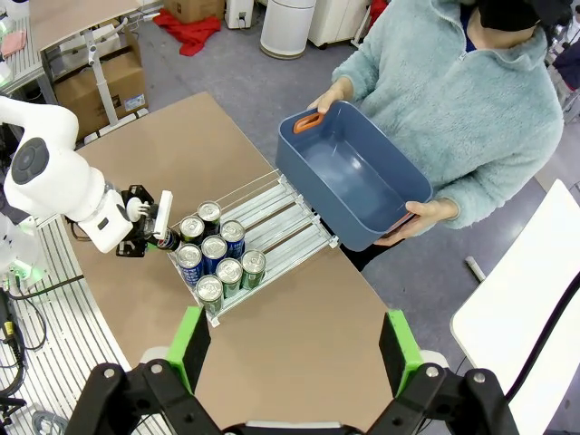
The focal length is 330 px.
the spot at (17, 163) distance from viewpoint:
0.309 metres
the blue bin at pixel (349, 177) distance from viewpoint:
0.700 metres
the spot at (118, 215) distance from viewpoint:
0.438 metres
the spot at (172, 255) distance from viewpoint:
0.755 metres
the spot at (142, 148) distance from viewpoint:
0.886 metres
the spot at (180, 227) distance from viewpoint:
0.672 metres
